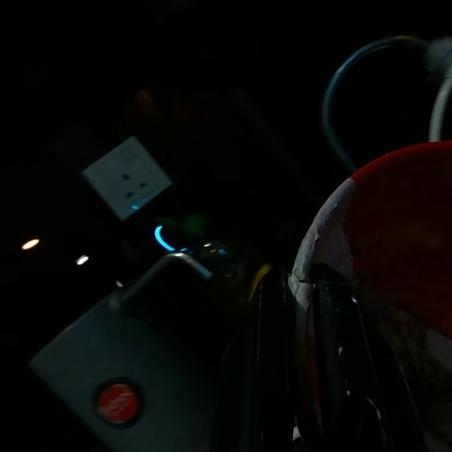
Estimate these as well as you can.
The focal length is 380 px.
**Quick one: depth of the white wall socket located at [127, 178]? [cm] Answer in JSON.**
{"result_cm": 48.6}

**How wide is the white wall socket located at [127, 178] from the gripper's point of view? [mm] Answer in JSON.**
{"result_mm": 79}

